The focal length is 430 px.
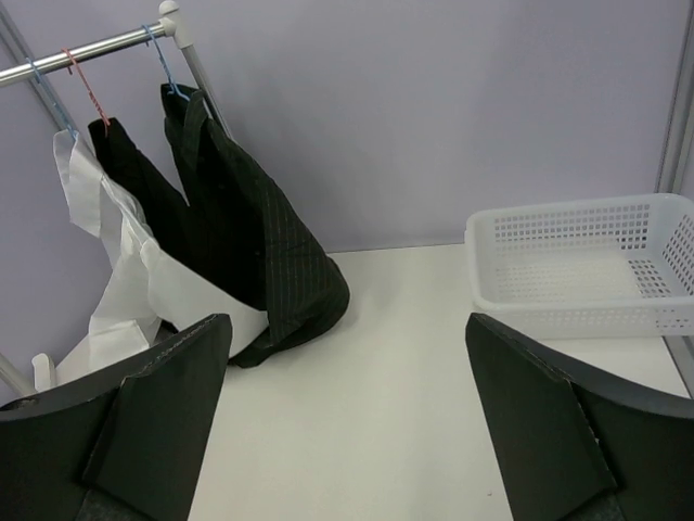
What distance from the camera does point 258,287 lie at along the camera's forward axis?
28.50 inches

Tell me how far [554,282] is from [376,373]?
349 millimetres

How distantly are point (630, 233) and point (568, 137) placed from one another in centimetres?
20.1

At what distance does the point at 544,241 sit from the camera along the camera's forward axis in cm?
77.8

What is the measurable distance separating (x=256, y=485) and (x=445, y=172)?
0.631 m

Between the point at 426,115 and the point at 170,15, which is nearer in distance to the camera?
the point at 170,15

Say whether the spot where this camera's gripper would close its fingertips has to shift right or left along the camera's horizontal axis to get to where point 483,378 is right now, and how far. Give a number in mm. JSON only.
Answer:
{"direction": "right", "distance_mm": 42}

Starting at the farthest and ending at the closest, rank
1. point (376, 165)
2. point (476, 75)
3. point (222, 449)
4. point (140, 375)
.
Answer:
point (376, 165) → point (476, 75) → point (222, 449) → point (140, 375)

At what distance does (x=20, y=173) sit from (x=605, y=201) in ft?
3.714

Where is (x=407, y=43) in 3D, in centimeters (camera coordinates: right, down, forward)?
(9.4, -37.1, 70.9)

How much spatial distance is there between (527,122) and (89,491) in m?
0.811

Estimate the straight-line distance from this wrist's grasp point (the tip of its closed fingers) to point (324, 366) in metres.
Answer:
0.579

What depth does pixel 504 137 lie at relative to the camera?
76.6cm

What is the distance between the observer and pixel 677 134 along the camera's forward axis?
683 mm

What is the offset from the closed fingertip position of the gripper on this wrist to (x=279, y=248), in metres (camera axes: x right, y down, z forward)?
(-0.102, -0.044, 0.463)

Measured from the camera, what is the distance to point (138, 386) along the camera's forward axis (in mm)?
86

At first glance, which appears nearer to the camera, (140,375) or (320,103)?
(140,375)

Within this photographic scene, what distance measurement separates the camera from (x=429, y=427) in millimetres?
573

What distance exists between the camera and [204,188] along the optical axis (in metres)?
0.699

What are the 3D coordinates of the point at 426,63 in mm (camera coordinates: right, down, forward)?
(128, -344, 721)

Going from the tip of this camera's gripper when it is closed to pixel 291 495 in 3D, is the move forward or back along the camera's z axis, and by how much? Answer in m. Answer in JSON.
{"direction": "forward", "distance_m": 0.391}

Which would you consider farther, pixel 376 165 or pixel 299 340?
pixel 376 165

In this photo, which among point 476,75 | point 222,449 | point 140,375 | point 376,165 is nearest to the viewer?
point 140,375

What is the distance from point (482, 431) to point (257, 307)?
398 mm

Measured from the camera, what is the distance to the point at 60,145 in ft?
2.155

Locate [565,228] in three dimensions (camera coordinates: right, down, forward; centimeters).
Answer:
(38.7, -6.6, 76.4)

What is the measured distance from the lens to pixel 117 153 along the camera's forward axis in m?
0.606
